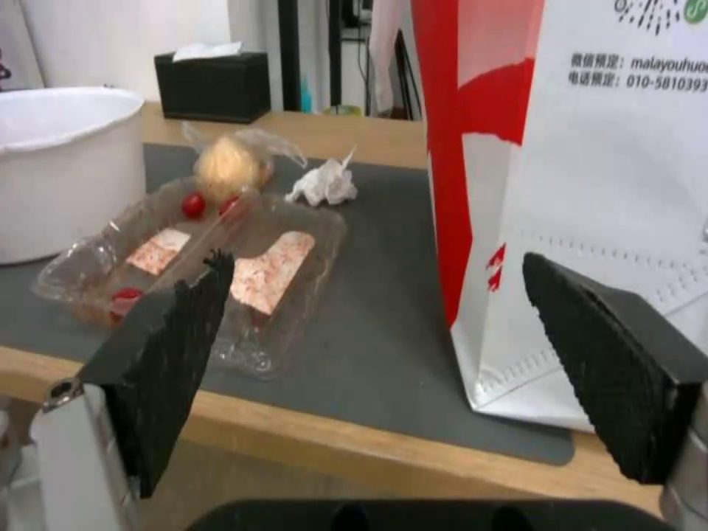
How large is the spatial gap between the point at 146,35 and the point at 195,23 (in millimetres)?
132

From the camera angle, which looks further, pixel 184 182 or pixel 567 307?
pixel 184 182

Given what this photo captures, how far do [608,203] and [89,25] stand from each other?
1115 mm

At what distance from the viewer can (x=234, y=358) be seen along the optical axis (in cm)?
26.0

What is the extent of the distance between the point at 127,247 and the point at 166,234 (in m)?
0.041

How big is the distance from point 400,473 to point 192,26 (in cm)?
88.6

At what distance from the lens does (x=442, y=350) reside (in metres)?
0.278

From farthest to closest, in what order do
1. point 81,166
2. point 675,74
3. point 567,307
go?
point 81,166 → point 675,74 → point 567,307

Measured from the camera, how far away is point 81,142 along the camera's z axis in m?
0.343

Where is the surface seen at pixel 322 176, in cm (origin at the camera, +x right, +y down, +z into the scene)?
(-4.1, -8.2, 45.8)

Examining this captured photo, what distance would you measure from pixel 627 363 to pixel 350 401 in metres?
0.181

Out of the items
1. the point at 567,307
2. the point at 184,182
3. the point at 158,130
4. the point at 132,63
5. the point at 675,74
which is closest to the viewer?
the point at 567,307

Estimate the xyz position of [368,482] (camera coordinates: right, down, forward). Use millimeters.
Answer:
(8, 102, 222)

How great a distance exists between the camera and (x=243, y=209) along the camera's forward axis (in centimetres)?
40.1

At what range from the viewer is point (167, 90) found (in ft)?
2.478

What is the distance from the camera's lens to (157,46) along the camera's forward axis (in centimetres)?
85.7

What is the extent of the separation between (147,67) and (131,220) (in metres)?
0.679

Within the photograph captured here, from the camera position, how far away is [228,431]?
23.5 centimetres

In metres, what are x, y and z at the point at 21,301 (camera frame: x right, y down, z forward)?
(-0.297, 0.026, 0.320)

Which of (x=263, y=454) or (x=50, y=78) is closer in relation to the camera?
(x=263, y=454)

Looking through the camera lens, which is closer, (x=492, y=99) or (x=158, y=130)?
(x=492, y=99)

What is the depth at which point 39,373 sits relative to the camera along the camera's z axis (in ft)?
0.857

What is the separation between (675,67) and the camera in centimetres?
15.8
